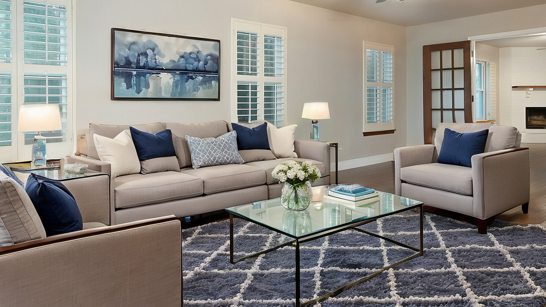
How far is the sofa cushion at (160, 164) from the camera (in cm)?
390.8
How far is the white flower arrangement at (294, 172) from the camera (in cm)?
292.6
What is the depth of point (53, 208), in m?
1.75
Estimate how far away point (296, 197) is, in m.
2.96
